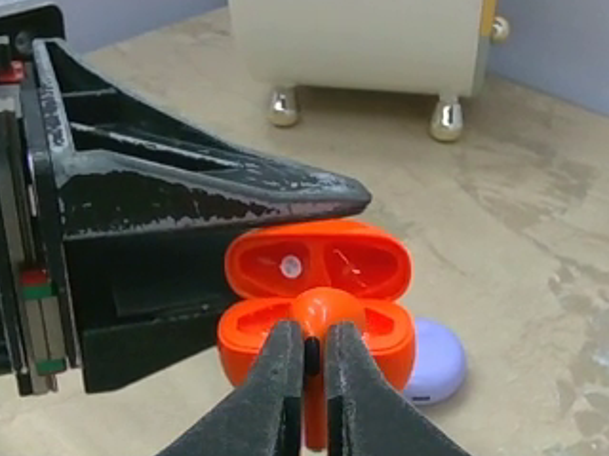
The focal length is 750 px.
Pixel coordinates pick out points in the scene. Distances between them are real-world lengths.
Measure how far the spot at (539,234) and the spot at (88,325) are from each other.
34.5 centimetres or so.
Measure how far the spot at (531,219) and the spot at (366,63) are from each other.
15.5 centimetres or so.
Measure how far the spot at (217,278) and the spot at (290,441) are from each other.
11.3 centimetres or so.
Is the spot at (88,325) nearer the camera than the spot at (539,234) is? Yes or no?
yes
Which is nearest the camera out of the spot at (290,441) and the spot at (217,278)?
Closer: the spot at (290,441)
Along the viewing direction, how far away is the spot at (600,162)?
53.8 centimetres, roughly.
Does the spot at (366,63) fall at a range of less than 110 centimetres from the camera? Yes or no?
yes
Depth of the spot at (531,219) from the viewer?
About 48.2 centimetres from the camera.
